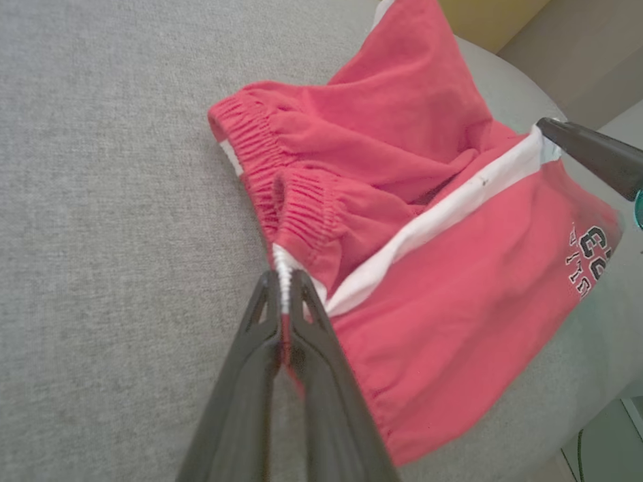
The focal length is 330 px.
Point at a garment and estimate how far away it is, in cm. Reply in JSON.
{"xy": [458, 297], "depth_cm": 12.6}
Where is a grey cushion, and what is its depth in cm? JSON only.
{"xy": [55, 246], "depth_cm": 11.2}
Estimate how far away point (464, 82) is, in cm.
17.7
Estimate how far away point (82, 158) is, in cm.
12.8
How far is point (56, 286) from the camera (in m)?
0.108
